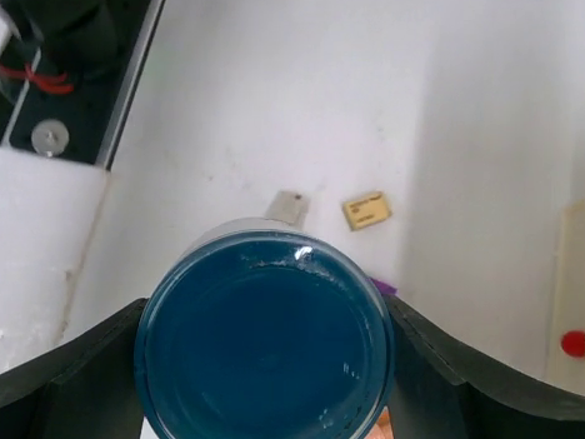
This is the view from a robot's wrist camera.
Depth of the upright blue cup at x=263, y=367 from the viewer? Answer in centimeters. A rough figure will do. 12 cm.
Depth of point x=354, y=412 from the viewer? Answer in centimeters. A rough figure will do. 12 cm.
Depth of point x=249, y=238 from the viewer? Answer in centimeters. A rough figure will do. 12 cm.
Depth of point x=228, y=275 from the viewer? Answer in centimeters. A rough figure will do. 12 cm.
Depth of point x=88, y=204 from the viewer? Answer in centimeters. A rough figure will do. 39 cm.
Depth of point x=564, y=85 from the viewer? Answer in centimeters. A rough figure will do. 45 cm.
